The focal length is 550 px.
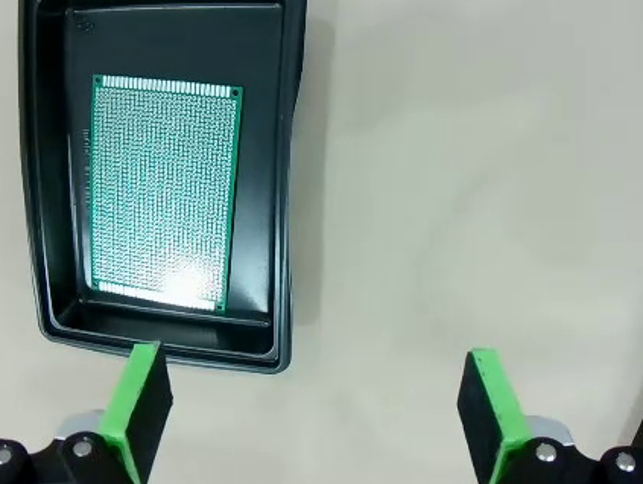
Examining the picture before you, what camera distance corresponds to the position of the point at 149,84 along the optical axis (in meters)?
0.252

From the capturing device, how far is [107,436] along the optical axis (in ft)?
0.317

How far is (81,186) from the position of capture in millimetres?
272

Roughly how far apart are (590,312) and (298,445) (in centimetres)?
18.7

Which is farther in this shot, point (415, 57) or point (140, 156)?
point (140, 156)

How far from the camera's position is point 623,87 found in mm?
233

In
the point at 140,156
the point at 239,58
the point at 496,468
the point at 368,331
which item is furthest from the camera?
the point at 368,331

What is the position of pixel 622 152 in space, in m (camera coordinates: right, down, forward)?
(0.152, -0.043, 0.243)

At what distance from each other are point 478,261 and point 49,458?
0.224 meters

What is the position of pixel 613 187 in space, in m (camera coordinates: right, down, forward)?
(0.149, -0.026, 0.250)

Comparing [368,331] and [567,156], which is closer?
[567,156]

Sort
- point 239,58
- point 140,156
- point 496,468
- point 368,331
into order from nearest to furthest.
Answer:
point 496,468 < point 239,58 < point 140,156 < point 368,331

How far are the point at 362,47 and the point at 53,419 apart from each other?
0.311 metres

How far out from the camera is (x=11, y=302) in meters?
0.306

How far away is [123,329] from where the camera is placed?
279 millimetres

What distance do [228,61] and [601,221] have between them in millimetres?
204

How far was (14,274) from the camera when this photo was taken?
0.299 metres

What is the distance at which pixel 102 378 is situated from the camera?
31.7 centimetres

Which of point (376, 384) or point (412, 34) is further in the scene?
point (376, 384)

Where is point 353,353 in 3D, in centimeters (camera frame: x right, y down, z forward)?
(1.8, 6.1, 29.3)

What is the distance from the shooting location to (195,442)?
12.81 inches

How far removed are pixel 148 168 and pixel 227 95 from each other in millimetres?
57

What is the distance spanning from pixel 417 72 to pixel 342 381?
6.69 inches
